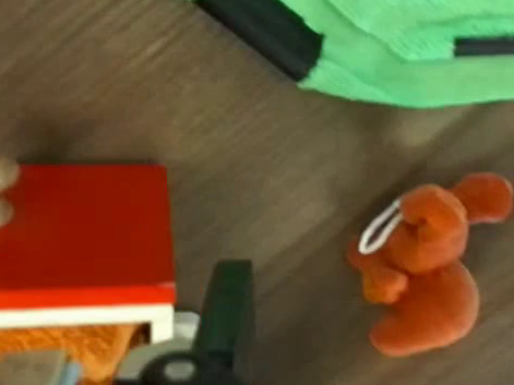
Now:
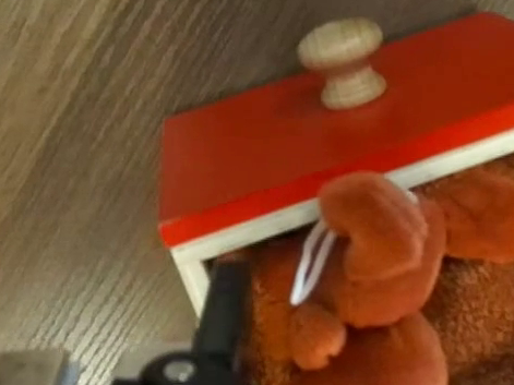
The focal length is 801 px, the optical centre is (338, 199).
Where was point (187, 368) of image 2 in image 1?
on the gripper
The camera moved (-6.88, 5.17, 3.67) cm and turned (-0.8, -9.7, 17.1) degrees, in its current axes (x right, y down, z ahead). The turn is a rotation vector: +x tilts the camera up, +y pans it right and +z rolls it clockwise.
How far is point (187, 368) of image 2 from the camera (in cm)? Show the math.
Match in image 1: it moves with the camera, so can't triangulate
Estimated depth ≈ 11.3 cm
